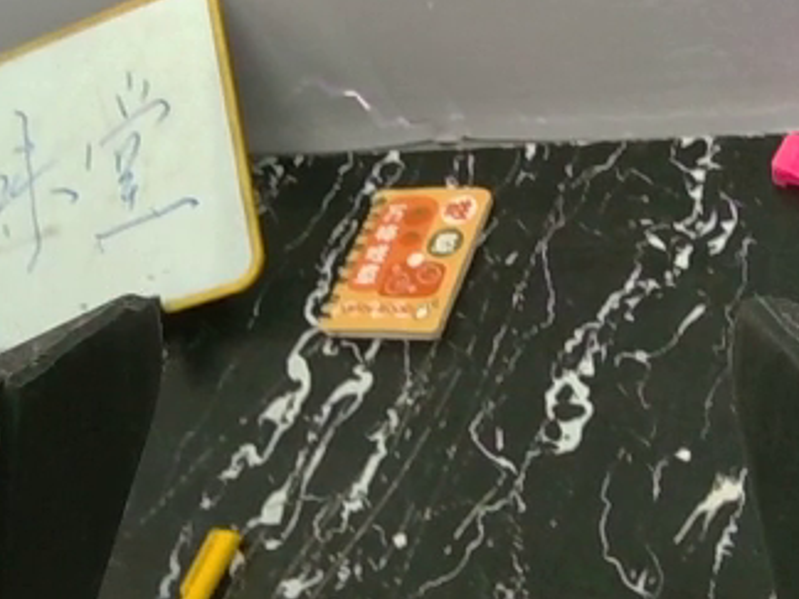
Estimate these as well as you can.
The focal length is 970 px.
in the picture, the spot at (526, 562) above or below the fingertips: below
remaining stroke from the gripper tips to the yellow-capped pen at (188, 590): 7.1cm
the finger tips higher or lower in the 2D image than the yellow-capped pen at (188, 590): higher
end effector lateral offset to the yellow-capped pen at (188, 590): 13.8cm left
